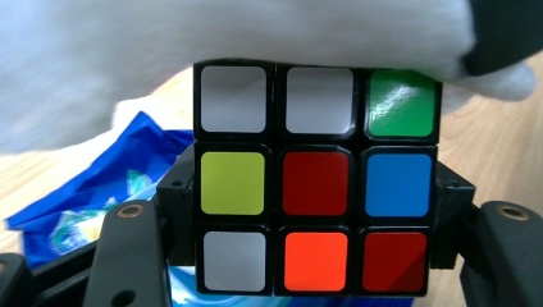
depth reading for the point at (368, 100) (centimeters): 6.7
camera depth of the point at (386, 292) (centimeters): 7.1
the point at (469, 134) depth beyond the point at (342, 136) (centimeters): 13.1
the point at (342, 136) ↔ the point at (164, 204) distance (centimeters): 4.9
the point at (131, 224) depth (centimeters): 6.4
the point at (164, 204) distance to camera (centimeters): 7.2
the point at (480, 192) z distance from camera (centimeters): 16.4
